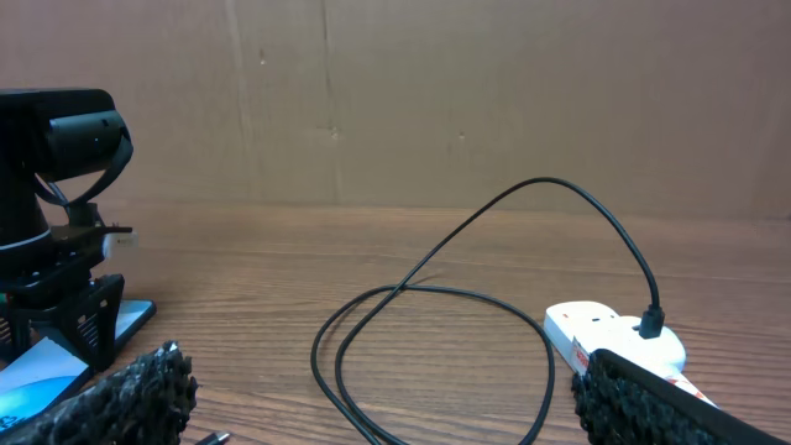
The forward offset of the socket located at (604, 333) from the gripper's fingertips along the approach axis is 17.1 cm.
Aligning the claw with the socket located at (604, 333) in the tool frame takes 16.2 cm to the right and 13.4 cm down.
